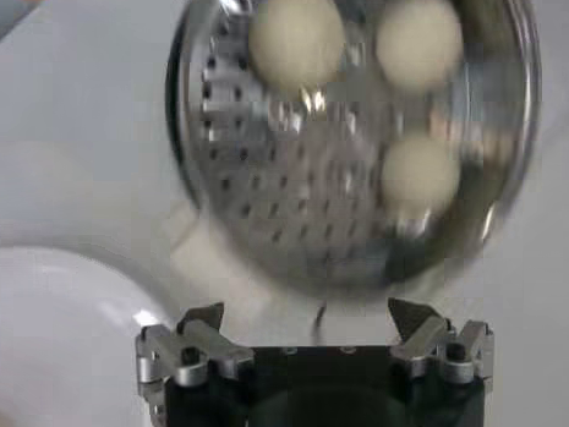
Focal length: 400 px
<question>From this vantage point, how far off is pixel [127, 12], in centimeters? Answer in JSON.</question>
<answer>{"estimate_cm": 41.2}</answer>
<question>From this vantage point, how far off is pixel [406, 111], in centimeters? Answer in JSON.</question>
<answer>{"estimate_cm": 36.3}</answer>
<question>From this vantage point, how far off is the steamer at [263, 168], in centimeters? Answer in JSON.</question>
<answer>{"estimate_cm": 33.0}</answer>
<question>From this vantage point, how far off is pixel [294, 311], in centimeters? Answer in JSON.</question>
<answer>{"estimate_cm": 53.4}</answer>
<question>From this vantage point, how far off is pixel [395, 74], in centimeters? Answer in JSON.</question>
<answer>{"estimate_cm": 33.8}</answer>
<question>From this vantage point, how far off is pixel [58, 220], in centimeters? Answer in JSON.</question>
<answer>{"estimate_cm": 42.0}</answer>
